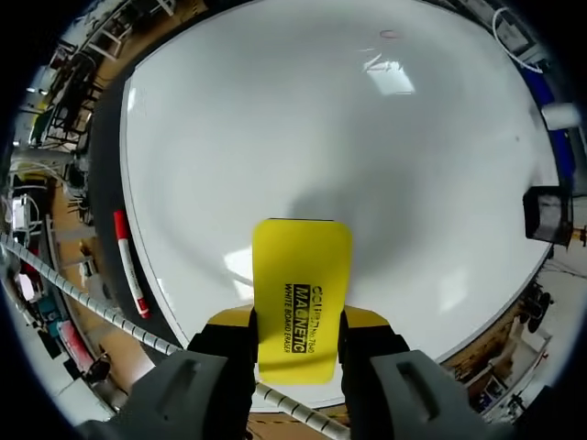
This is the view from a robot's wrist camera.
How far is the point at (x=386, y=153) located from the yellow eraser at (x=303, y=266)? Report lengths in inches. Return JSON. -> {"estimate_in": 4.8}
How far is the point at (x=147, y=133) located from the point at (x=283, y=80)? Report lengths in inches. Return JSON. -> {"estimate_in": 6.6}
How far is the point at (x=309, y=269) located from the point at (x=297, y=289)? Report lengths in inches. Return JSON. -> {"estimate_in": 0.4}
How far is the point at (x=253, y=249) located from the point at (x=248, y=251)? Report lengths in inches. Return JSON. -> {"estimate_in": 2.9}
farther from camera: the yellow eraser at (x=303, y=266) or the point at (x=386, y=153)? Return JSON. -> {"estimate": "point at (x=386, y=153)"}
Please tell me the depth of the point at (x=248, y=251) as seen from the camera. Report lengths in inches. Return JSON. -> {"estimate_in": 6.2}
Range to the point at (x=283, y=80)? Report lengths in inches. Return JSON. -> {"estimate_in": 5.7}
